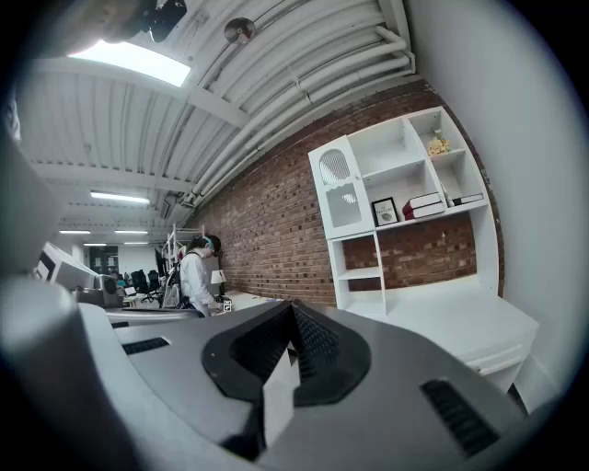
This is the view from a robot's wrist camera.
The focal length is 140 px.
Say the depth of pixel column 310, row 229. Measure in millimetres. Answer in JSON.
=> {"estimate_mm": 1326}
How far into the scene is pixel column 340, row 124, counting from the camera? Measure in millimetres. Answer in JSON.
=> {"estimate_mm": 1144}
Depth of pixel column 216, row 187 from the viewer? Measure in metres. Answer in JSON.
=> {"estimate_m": 2.159}
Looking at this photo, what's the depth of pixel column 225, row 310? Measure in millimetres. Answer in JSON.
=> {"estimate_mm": 1097}
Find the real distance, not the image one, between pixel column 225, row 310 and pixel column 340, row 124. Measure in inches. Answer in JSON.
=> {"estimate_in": 82.2}
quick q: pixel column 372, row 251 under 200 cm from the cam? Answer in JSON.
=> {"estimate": true}
